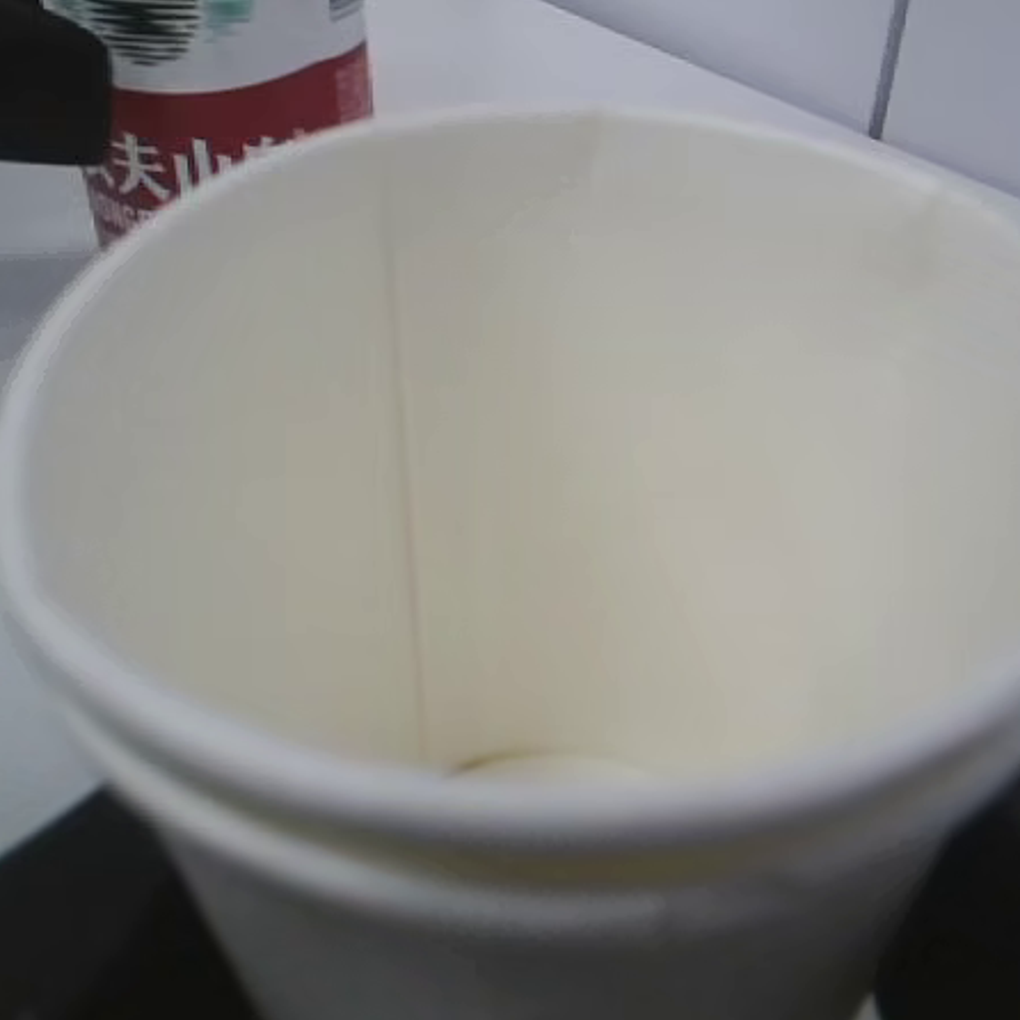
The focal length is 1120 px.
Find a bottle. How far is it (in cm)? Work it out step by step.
Position in the image: (236, 46)
Edge pixels: (115, 89), (364, 31)
Size in the image = √((364 - 115)² + (89 - 31)²) = 256 px
Physical size ≈ 5.0 cm
Distance = focal length × physical size / size in the image = 1120 × 5.0 / 256 = 21.9 cm
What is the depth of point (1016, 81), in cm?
41.0
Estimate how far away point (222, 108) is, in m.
0.22
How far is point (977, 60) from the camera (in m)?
0.42
